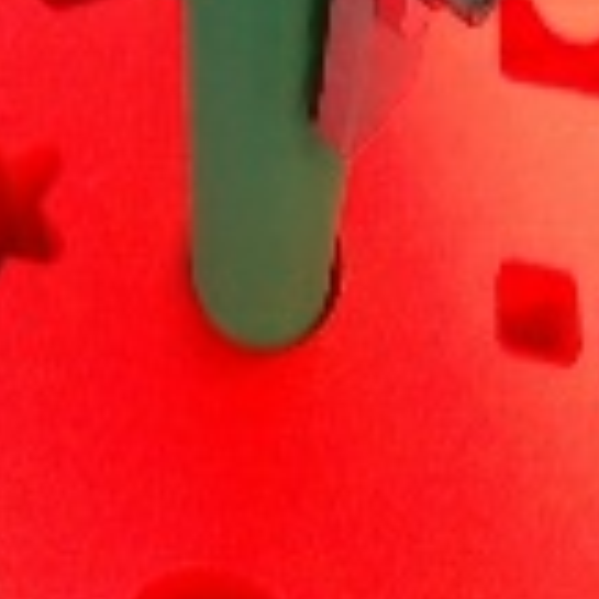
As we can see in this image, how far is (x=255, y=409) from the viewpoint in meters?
0.184

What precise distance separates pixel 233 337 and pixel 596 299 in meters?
0.083

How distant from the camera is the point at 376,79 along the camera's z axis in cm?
13.0

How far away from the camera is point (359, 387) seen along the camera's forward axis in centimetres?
18.8

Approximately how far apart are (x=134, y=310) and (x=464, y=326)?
0.241 feet

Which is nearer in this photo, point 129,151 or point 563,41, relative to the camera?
point 129,151

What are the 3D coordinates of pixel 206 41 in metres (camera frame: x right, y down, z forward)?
(-0.015, -0.031, 0.135)

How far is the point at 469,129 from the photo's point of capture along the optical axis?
0.722 ft

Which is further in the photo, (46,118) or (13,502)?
(46,118)

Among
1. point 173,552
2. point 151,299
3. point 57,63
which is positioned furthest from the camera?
point 57,63

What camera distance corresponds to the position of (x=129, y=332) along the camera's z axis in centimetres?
18.9

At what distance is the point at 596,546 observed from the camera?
0.179 m

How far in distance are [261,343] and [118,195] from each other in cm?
4.6

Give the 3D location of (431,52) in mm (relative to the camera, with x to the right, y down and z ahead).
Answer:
(35, -50, 230)

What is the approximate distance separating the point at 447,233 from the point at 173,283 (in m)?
0.065

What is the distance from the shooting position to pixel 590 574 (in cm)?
17.7

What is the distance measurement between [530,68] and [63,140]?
0.131 meters

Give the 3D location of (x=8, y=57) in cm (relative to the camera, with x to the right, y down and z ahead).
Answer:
(-7.7, -4.8, 21.8)

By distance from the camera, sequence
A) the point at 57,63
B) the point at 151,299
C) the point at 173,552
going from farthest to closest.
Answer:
the point at 57,63 > the point at 151,299 > the point at 173,552

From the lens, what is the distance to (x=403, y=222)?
0.207 m

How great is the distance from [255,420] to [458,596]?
4.7 centimetres

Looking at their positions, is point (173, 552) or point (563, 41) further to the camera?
point (563, 41)

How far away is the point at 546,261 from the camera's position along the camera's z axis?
0.206 metres
